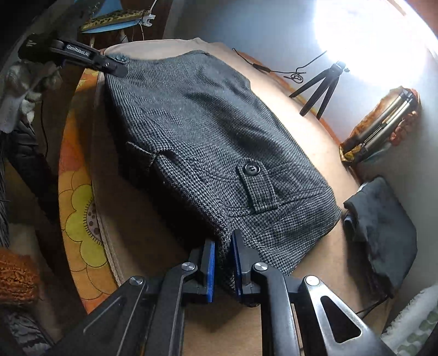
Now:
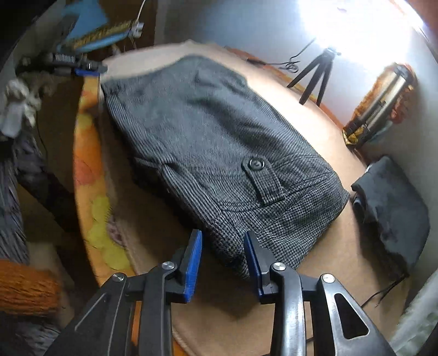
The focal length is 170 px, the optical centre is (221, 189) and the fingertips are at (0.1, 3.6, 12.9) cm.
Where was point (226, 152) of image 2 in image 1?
[222, 152]
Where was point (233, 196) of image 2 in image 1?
[224, 199]
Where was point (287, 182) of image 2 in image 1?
[282, 190]
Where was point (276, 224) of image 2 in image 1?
[266, 234]
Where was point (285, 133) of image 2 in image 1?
[285, 141]
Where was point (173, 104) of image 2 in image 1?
[173, 94]
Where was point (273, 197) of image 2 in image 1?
[265, 205]
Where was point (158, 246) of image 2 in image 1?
[137, 245]
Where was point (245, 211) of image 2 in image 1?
[234, 217]
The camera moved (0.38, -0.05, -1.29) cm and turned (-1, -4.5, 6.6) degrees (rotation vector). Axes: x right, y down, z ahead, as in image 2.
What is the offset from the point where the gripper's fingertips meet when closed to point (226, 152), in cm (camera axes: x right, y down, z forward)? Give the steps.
In image 1: (222, 152)
Lens distortion: small
Corrected for the turn = (222, 152) rotated by (1, 4.5, -6.6) degrees = (231, 148)
Parallax in x = 231 - 226 = 5 px, too small to triangulate
Depth by eye ≈ 19.1 cm
Right of the camera = (x - centre x) * depth / focal length = (226 - 221) * 19.1 / 170 = 0.6 cm
Down from the camera = (y - centre y) * depth / focal length = (152 - 189) * 19.1 / 170 = -4.2 cm
From the fingertips = (right, down, depth) - fingertips = (0.6, -4.2, 19.1) - (0.1, 3.6, 12.9) = (0.5, -7.8, 6.2) cm
Between the fingers? no
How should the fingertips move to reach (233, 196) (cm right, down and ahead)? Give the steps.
In image 1: (224, 199)
Lens distortion: small
Corrected for the turn = (224, 199) rotated by (1, 4.5, -6.6) degrees = (238, 195)
Parallax in x = 238 - 233 = 5 px, too small to triangulate
Depth by eye ≈ 16.0 cm
Right of the camera = (x - centre x) * depth / focal length = (233 - 221) * 16.0 / 170 = 1.1 cm
Down from the camera = (y - centre y) * depth / focal length = (196 - 189) * 16.0 / 170 = 0.7 cm
From the fingertips = (right, down, depth) - fingertips = (1.1, 0.7, 16.0) - (0.1, 3.6, 12.9) = (1.0, -2.9, 3.1) cm
Between the fingers? no
